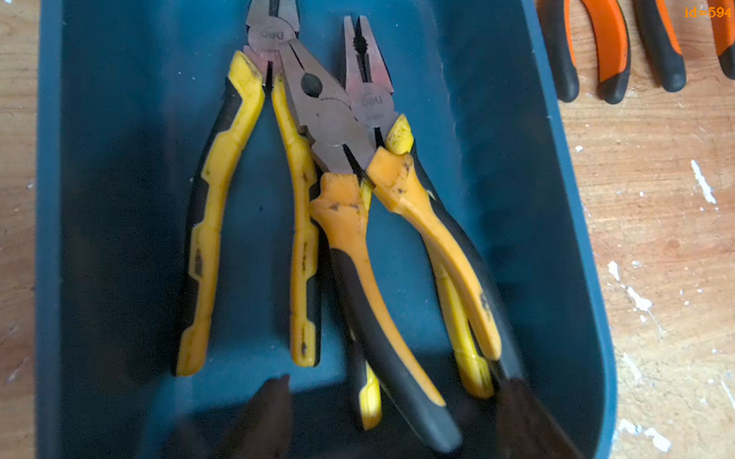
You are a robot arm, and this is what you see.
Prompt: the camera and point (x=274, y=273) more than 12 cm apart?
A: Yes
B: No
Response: A

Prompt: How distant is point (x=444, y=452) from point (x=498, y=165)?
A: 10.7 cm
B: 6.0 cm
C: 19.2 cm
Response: A

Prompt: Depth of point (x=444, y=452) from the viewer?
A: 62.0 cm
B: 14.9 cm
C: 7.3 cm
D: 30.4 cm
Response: B

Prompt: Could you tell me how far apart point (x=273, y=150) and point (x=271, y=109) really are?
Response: 1.8 cm

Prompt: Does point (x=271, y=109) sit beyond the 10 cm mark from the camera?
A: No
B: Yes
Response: B

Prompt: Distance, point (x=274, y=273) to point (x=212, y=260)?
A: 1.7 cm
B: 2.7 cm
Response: B

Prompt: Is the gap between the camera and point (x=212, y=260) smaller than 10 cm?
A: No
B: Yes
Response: A

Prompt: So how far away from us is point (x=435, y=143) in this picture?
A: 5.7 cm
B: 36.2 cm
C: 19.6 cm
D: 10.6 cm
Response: C

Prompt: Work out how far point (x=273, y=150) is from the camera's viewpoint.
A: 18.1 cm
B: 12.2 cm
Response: A

